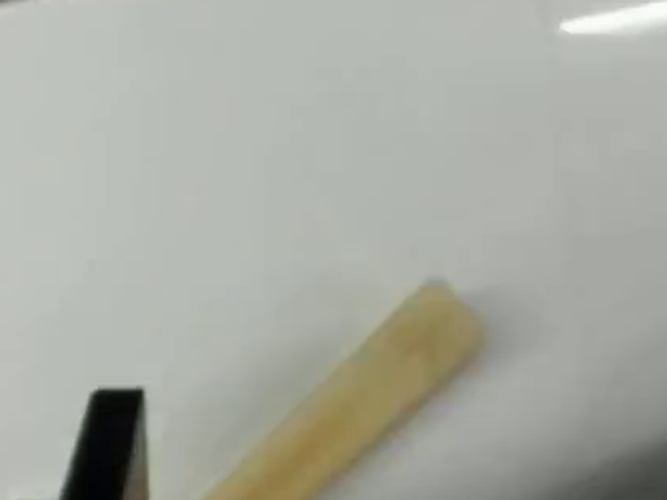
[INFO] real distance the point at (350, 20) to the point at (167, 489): 16.1 cm
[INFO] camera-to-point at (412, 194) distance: 37.9 cm
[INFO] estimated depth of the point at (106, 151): 35.0 cm
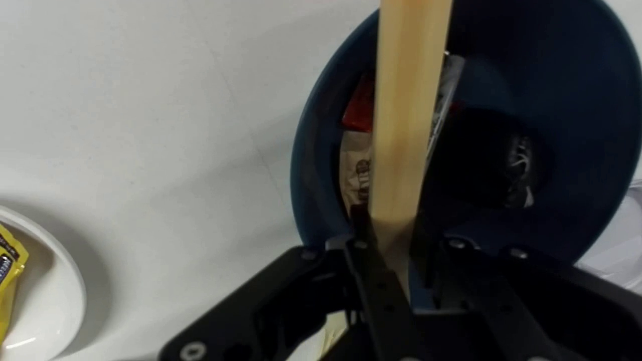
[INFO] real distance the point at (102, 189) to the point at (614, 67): 27.6 cm
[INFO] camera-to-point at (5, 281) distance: 20.2 cm
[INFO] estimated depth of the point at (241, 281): 25.3 cm
